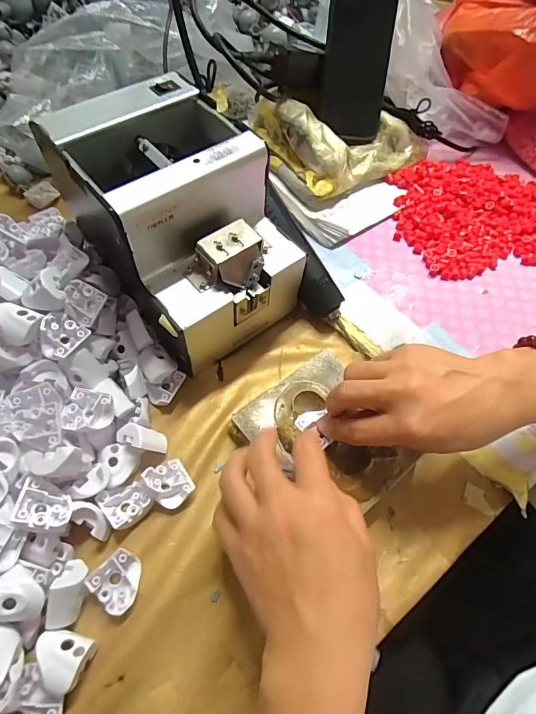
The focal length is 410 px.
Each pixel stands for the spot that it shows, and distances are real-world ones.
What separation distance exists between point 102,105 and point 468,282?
0.380 meters

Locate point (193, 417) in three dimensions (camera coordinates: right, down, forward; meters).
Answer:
(-0.062, 0.051, 0.340)

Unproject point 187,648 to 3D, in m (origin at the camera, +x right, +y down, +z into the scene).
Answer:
(-0.052, 0.188, 0.263)

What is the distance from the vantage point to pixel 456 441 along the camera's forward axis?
0.246m

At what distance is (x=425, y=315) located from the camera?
0.406 metres

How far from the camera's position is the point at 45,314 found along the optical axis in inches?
12.42

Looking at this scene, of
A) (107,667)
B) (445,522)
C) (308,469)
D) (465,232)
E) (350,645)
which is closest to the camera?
(350,645)

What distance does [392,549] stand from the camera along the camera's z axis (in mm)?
297

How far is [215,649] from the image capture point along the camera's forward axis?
263 mm

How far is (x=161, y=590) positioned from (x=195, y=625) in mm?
32

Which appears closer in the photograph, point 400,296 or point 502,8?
point 400,296

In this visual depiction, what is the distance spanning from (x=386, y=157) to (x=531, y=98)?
0.198m

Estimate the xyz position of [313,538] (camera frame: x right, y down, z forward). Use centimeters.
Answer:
(2.3, 9.1, 20.4)

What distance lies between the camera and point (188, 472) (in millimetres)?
314

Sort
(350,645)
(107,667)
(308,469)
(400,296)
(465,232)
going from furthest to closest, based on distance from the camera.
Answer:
1. (465,232)
2. (400,296)
3. (107,667)
4. (308,469)
5. (350,645)

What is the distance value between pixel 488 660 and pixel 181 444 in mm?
291

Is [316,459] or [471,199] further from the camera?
[471,199]

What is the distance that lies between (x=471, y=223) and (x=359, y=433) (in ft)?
1.104

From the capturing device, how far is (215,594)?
277 millimetres

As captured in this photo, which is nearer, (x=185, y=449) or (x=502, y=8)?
(x=185, y=449)

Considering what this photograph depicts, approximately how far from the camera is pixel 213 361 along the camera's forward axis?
1.196ft

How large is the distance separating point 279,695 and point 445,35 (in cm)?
67.5

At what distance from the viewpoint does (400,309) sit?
0.408 meters
